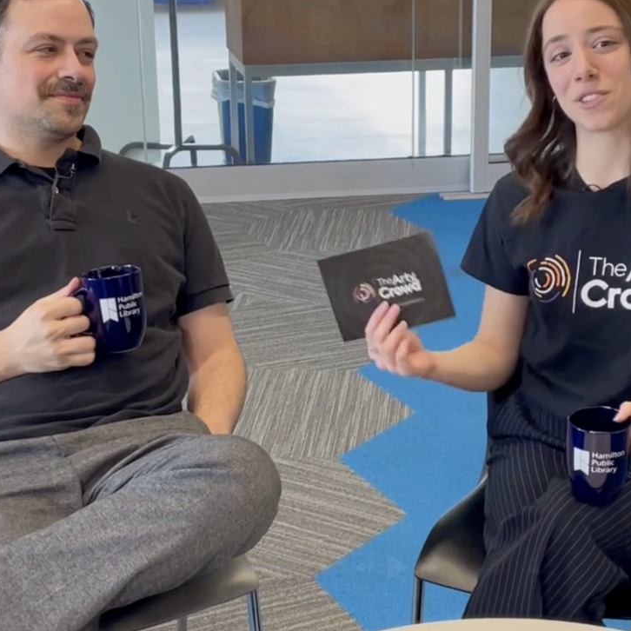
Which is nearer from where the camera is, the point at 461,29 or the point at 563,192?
the point at 563,192

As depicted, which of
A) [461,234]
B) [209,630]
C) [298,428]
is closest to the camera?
[209,630]

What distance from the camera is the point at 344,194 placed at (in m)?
5.56

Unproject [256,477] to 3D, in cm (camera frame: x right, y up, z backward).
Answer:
(-9, -24, -160)

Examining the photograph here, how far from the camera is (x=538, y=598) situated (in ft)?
4.83

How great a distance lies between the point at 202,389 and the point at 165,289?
191 millimetres

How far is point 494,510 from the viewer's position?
1.68 metres

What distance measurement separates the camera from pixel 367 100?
555cm

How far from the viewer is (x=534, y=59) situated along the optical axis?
6.10 feet

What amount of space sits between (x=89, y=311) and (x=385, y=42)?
157 inches

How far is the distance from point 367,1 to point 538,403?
3.82 m

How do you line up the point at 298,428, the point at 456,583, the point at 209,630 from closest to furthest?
1. the point at 456,583
2. the point at 209,630
3. the point at 298,428

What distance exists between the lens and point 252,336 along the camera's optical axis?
3.79 m

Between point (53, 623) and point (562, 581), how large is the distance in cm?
69

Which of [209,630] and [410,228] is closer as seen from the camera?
[209,630]

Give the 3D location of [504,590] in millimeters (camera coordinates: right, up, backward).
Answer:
(260, -379, -1488)

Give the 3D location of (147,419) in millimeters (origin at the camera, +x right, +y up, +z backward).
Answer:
(-276, -170, -1763)

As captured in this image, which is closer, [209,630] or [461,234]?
[209,630]

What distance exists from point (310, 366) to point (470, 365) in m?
1.77

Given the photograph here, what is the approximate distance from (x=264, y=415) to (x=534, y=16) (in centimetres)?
167

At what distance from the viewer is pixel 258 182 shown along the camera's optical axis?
5495 mm

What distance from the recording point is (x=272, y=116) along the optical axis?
5.48 meters

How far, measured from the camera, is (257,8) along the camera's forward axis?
5173 mm
